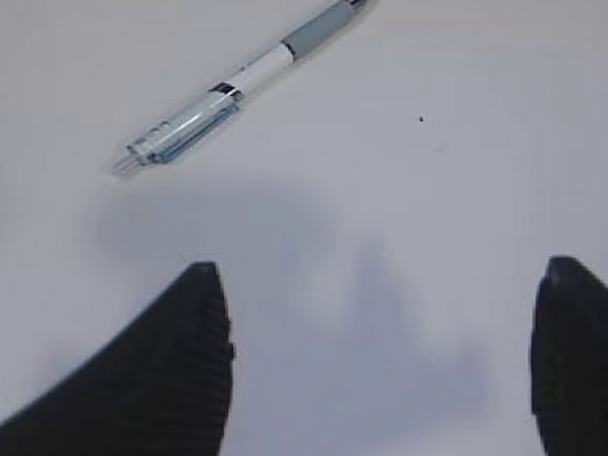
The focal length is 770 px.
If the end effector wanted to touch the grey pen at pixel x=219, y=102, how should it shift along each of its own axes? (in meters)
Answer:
left: 0.066 meters, down: 0.061 meters, forward: 0.215 meters
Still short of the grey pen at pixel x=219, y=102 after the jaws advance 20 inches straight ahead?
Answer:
nope
